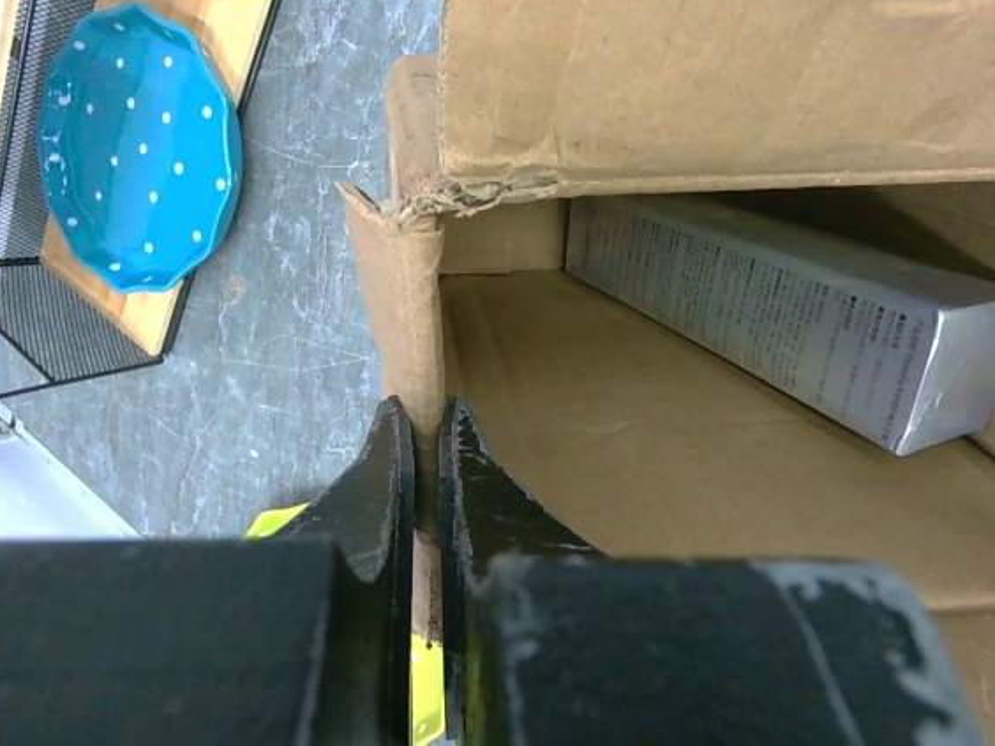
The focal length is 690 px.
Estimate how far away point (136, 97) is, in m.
0.487
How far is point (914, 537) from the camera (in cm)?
17.2
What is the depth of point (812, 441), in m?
0.204
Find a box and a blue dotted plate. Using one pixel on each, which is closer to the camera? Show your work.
Box: pixel (879, 339), depth ≈ 18.8 cm
Blue dotted plate: pixel (138, 120), depth ≈ 49.0 cm
Compare the depths: 18.8 < 49.0
Closer: box
